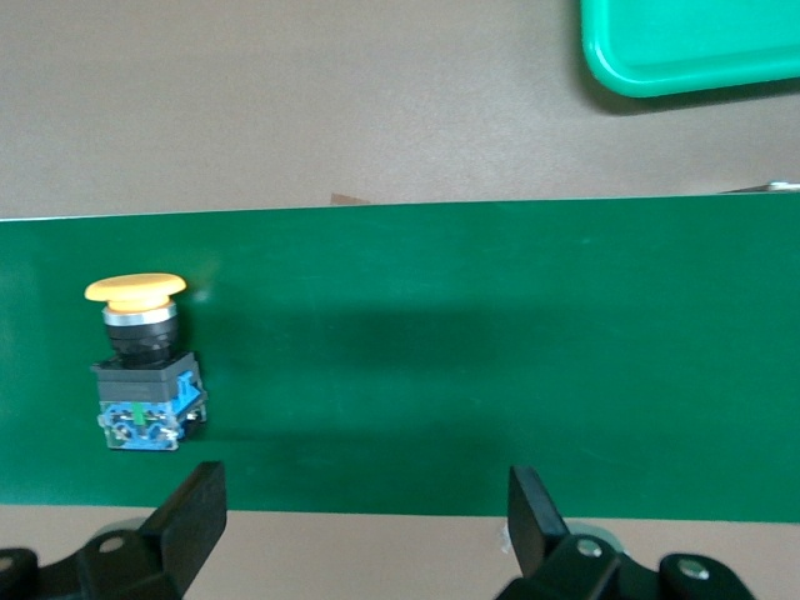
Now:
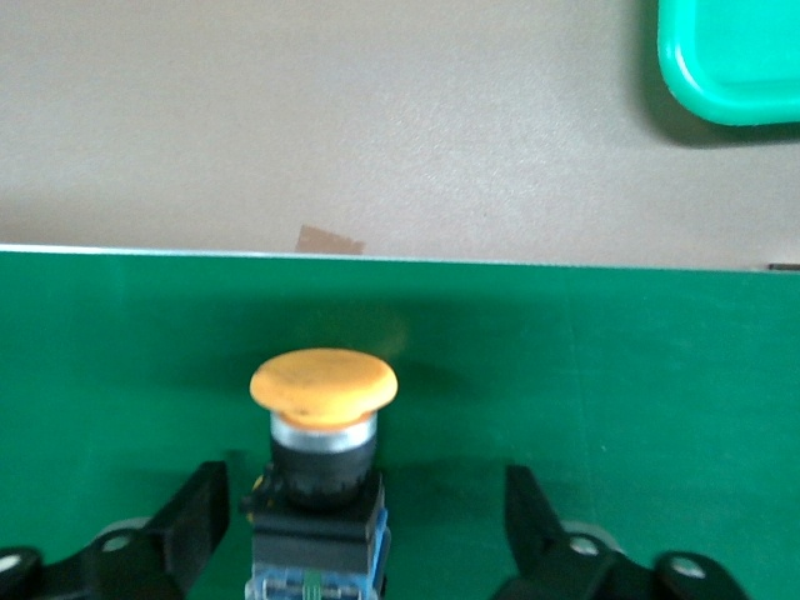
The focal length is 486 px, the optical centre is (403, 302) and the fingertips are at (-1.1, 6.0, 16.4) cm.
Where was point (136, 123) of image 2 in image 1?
[203, 125]
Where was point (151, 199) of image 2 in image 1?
[218, 181]
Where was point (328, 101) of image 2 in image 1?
[346, 99]
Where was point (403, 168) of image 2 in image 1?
[405, 145]
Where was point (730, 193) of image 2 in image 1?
[650, 148]
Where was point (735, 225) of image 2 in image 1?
[656, 172]
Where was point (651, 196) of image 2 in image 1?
[592, 154]
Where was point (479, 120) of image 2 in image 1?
[459, 105]
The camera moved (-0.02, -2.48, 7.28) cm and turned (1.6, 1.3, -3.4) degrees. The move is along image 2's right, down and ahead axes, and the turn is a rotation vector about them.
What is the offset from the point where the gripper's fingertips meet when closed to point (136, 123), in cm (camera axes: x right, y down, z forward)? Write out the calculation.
Same point in image 1: (203, 125)
Lens distortion: small
Corrected for the turn = (203, 125) rotated by (-1.6, -1.3, 3.4) degrees = (203, 127)
Shift in x = 203 - 136 = 67 px
Pixels from centre = 203 - 403 = -200 px
Depth = (focal length * move right - pixels from centre * move ahead) / shift = (486 * (-0.02) - (-200) * 7.28) / 67 = (-9.72 - (-1456)) / 67 = 1446.28 / 67 = 21.6 cm
Right of the camera ≈ -12.0 cm
Down from the camera ≈ -8.1 cm
From the fingertips = (right, down, depth) - fingertips = (-12.0, -8.1, 21.6) - (-1.1, 6.0, 16.4) = (-10.9, -14.1, 5.2) cm
If I closed now, would that point be between the fingertips? no
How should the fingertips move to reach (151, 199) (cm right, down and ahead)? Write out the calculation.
Same point in image 1: (218, 181)
Lens distortion: small
Corrected for the turn = (218, 181) rotated by (-1.6, -1.3, 3.4) degrees = (214, 183)
Shift in x = 214 - 151 = 63 px
Pixels from centre = 214 - 403 = -189 px
Depth = (focal length * move right - pixels from centre * move ahead) / shift = (486 * (-0.02) - (-189) * 7.28) / 63 = (-9.72 - (-1375.92)) / 63 = 1366.2 / 63 = 21.7 cm
Right of the camera = (x - centre x) * depth / focal length = (151 - 403) * 21.7 / 486 = -11.3 cm
Down from the camera = (y - centre y) * depth / focal length = (199 - 302) * 21.7 / 486 = -4.6 cm
From the fingertips = (right, down, depth) - fingertips = (-11.3, -4.6, 21.7) - (-1.1, 6.0, 16.4) = (-10.2, -10.6, 5.3) cm
If I closed now, would that point be between the fingertips? no
